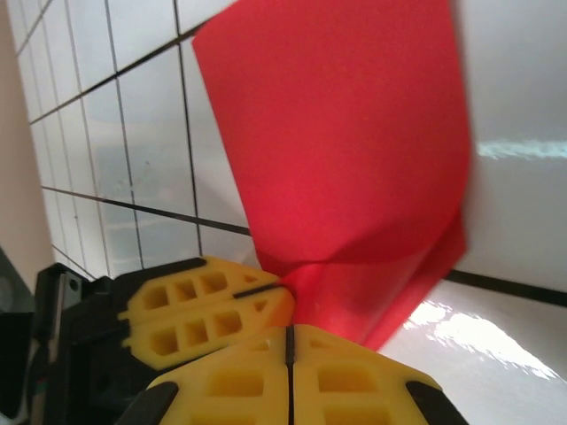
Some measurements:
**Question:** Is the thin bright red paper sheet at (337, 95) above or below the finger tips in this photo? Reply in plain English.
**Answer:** The thin bright red paper sheet at (337, 95) appears above the finger tips in the photo.

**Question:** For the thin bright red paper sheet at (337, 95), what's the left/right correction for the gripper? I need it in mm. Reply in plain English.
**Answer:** Approximately 16 millimetres right.

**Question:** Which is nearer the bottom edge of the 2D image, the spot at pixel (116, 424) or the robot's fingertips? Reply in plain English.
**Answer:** The spot at pixel (116, 424) is nearer the bottom of the 2D image than the robot's fingertips.

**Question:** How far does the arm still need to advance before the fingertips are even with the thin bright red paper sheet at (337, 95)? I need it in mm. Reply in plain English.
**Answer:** 56 millimetres along the approach axis.

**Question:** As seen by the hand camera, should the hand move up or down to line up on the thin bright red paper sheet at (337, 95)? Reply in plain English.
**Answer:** Up in the wrist-cam view.

